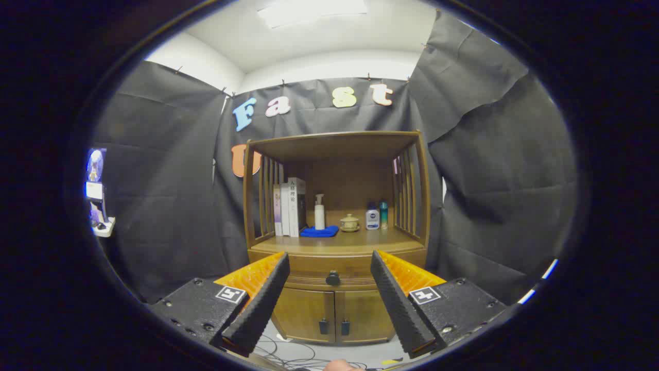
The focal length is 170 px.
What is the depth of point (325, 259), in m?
0.413
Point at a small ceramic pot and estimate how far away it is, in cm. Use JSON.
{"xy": [348, 222], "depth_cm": 69.5}
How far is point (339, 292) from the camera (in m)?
0.389
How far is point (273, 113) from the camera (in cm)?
126.2
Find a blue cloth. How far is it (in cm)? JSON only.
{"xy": [310, 232], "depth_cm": 64.0}
